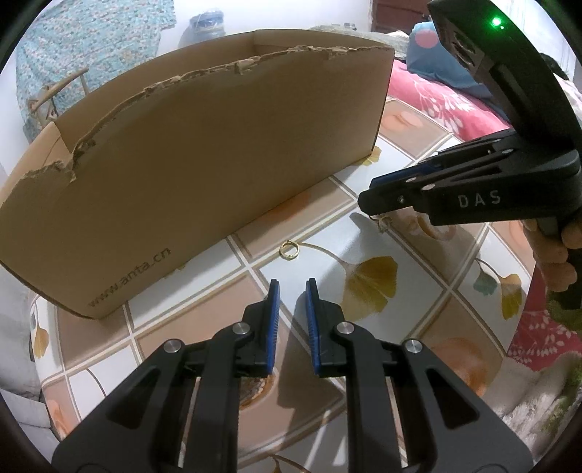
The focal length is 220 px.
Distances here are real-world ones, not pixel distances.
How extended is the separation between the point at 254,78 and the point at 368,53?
0.09m

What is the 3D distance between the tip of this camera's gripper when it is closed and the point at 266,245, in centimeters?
3.7

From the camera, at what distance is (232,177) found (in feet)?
0.40

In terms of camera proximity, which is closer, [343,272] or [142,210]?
[142,210]

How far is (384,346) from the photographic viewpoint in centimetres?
7.0

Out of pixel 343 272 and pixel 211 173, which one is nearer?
pixel 211 173

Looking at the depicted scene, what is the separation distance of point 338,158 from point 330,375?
0.528 ft

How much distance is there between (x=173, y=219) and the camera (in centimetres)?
11.1

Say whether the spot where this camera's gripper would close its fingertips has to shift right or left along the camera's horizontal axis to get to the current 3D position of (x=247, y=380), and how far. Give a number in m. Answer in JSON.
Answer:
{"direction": "left", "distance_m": 0.024}

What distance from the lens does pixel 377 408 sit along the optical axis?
0.136ft

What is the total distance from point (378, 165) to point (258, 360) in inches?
7.76

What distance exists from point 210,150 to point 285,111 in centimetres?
4.6

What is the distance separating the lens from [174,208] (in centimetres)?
10.6

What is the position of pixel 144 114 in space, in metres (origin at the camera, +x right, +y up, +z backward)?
(-0.057, 0.045, -0.063)

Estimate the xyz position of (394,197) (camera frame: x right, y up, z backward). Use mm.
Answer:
(64, 21, -129)

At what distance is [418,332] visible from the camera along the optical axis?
0.11 m

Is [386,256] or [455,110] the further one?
[455,110]

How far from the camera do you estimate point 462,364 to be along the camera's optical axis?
92 mm

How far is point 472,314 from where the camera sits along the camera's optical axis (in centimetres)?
11.2

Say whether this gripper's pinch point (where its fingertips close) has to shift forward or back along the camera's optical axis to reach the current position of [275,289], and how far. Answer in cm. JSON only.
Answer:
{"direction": "back", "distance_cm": 1.8}

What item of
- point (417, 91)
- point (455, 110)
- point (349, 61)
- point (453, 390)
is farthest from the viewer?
point (417, 91)

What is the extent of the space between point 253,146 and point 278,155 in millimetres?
22

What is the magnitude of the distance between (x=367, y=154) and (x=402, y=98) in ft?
0.76

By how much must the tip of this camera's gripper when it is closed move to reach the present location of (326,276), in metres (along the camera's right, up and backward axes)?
(0.021, 0.007, -0.006)

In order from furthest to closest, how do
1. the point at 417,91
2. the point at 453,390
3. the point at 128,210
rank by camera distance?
the point at 417,91 > the point at 128,210 > the point at 453,390

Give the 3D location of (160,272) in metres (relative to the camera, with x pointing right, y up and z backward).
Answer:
(-0.090, -0.028, -0.131)

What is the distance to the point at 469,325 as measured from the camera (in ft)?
0.35
